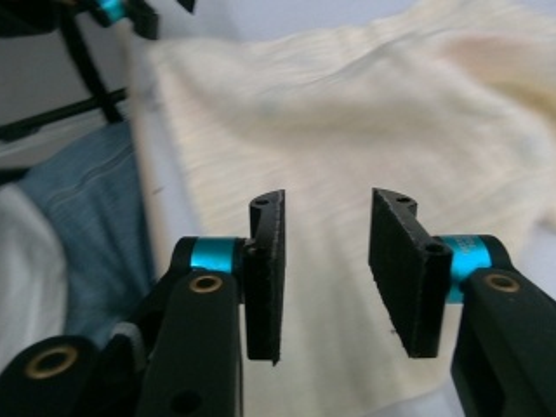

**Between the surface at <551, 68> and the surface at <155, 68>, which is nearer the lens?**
the surface at <551, 68>

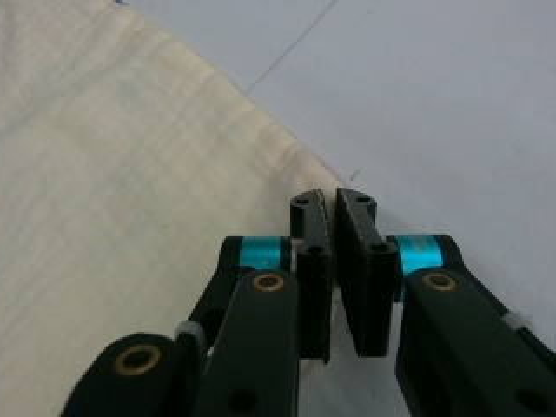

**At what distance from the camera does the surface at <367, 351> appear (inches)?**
3.1 inches

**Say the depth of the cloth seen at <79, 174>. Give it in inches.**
5.8 inches

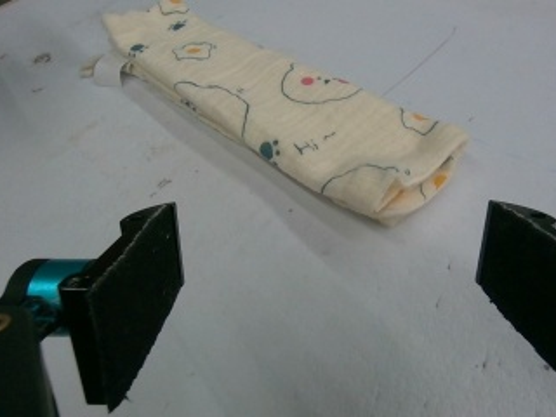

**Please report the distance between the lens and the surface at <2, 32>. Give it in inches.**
16.4 inches

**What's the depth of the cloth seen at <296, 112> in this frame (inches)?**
8.5 inches

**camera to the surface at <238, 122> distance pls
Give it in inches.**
8.4 inches

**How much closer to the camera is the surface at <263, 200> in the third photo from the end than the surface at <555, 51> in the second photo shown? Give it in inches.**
0.8 inches

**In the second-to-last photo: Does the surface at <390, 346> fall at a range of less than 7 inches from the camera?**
yes

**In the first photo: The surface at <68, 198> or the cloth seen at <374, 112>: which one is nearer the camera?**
the cloth seen at <374, 112>

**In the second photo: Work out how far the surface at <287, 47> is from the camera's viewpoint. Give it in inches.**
5.8 inches

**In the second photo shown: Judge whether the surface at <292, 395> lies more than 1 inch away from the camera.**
yes

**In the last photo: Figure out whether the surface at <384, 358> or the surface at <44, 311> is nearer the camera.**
the surface at <44, 311>

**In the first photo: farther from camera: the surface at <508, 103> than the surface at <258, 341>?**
yes

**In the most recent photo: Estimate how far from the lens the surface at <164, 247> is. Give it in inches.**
3.7 inches

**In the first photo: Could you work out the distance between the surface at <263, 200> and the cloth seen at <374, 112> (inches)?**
5.4 inches

